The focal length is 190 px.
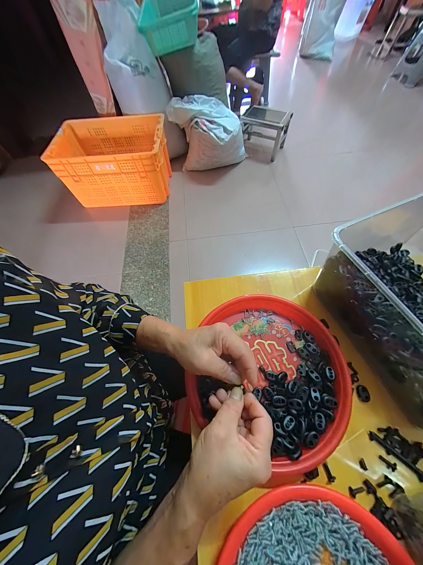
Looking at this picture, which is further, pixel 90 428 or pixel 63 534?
pixel 90 428

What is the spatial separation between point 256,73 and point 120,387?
2.765m

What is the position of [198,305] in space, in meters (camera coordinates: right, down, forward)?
(-0.029, 0.049, 0.418)

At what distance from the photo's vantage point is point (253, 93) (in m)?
1.784

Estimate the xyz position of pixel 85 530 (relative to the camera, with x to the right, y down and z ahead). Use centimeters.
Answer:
(-9.4, 18.5, 14.5)

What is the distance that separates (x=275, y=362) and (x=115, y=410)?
235 mm

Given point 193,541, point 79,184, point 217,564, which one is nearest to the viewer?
point 193,541

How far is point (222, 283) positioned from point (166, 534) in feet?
1.073

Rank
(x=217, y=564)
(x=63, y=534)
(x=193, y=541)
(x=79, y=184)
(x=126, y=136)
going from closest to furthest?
(x=63, y=534)
(x=193, y=541)
(x=217, y=564)
(x=79, y=184)
(x=126, y=136)

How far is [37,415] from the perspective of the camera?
15.5 cm

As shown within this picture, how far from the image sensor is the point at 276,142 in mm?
1423

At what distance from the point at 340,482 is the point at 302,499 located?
6.1 cm

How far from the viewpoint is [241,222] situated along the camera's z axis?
1.274 metres

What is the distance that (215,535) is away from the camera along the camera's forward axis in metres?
0.232

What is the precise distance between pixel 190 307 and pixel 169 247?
0.767 m

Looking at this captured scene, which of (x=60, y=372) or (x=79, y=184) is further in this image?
(x=79, y=184)

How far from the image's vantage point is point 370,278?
226mm

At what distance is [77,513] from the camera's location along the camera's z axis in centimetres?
14.8

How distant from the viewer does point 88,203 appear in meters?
1.231

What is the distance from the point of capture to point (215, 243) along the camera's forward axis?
3.826 feet

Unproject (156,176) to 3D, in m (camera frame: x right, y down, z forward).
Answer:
(-0.306, -0.585, 1.073)

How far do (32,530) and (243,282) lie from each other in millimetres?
369

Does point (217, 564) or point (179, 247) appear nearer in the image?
point (217, 564)
